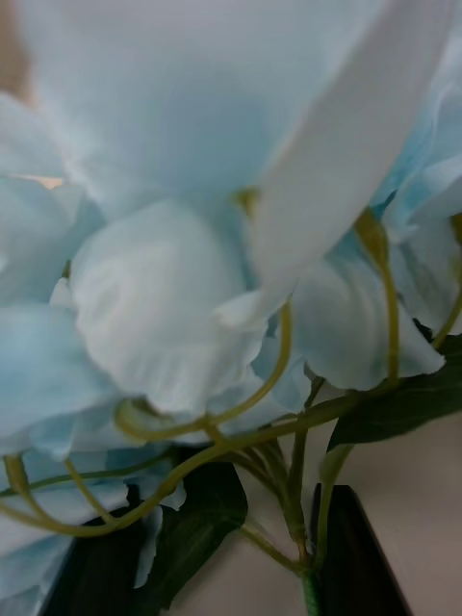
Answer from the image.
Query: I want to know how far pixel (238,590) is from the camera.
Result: I'd estimate 10.3 cm.
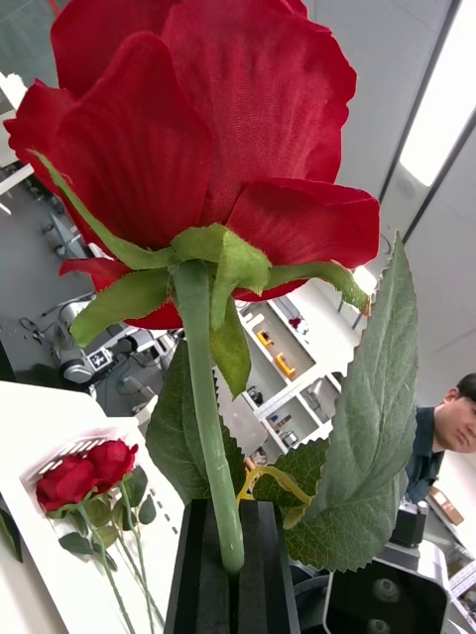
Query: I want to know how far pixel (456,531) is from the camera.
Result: I'd estimate 443.8 cm.
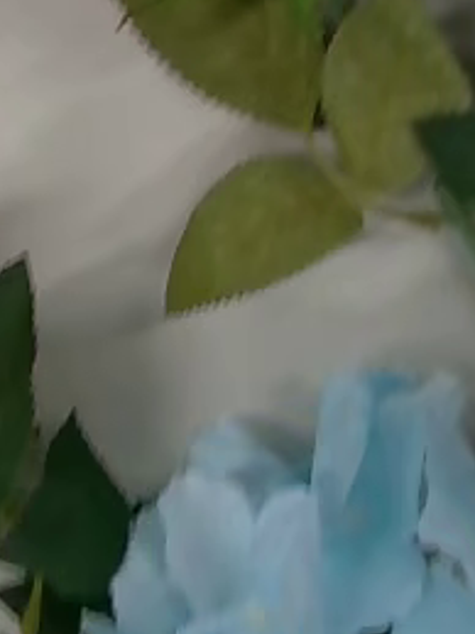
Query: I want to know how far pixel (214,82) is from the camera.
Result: I'd estimate 22.7 cm.
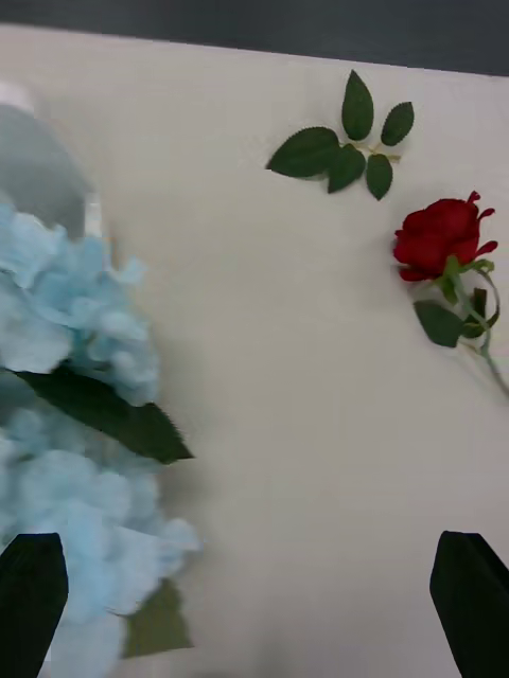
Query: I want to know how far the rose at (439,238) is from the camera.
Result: I'd estimate 35.1 cm.
